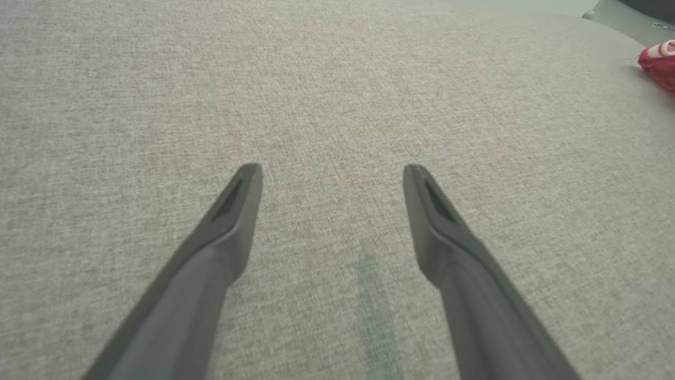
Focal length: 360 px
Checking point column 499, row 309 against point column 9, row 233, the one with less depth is point column 499, row 309.
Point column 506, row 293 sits 2.8 inches from the camera.
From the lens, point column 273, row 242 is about 4.9 inches away.
